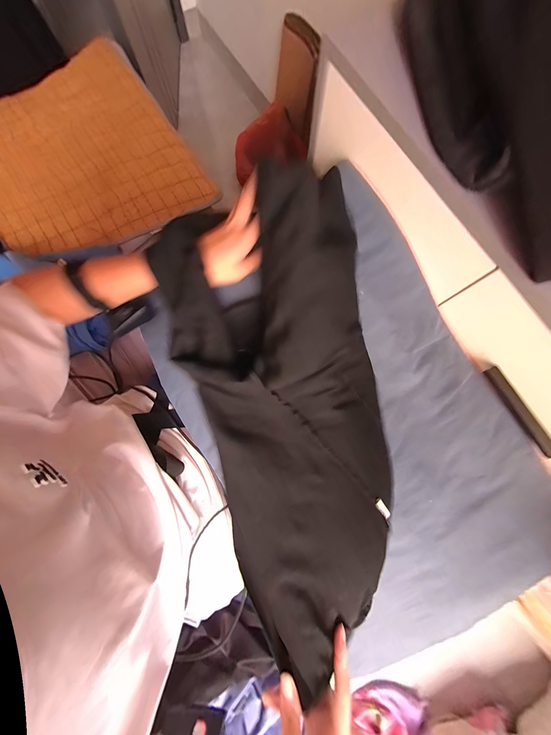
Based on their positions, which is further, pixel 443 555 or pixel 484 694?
pixel 484 694

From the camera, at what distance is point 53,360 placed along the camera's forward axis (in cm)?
28.1

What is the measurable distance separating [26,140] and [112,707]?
43.29 inches

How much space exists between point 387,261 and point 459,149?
134 millimetres

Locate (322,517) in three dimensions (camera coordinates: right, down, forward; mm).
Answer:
(52, 166, 269)

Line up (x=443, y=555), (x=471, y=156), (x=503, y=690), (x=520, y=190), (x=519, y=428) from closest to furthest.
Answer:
1. (x=520, y=190)
2. (x=471, y=156)
3. (x=443, y=555)
4. (x=519, y=428)
5. (x=503, y=690)

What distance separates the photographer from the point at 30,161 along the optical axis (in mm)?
593

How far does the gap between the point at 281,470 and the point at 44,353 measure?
0.301 meters

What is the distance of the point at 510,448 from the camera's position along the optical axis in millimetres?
351

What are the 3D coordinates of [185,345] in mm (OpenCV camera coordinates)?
(-115, -28, 307)

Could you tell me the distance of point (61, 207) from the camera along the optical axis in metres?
0.584

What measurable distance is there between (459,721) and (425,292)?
693 millimetres

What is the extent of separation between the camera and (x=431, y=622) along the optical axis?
12.82 inches

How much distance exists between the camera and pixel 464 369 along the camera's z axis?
0.369 meters

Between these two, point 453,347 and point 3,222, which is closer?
point 453,347

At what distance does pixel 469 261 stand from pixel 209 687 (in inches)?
31.97

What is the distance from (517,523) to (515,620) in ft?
0.844

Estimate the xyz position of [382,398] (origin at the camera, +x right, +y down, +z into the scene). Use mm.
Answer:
(158, 46, 357)

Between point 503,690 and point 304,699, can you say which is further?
point 503,690

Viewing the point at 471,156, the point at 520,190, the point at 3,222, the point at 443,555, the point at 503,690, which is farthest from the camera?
the point at 3,222

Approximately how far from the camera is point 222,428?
30.9 centimetres

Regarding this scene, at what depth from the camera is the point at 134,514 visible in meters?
0.298

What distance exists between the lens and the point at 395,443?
1.134 feet
